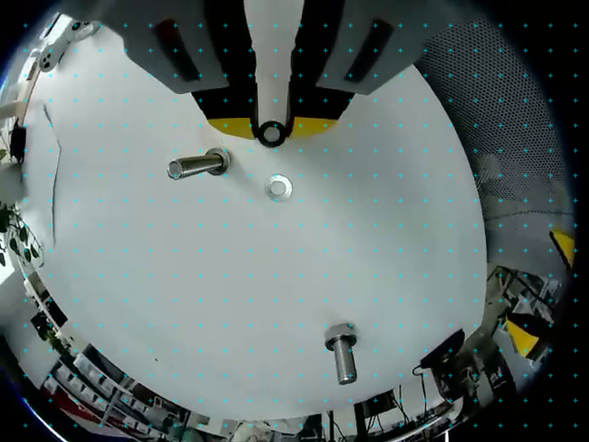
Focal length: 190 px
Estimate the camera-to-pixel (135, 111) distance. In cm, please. 11.4 cm
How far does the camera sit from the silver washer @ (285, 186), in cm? 13.5 cm
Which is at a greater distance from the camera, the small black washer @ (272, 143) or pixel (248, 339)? pixel (248, 339)
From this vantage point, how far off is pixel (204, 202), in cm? 14.2 cm
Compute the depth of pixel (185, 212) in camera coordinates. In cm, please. 14.6 cm
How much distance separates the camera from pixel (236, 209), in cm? 14.3 cm
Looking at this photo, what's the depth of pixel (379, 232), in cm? 14.5 cm
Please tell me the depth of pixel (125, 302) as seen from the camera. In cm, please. 20.5 cm
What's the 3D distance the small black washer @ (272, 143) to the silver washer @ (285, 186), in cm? 3.2 cm
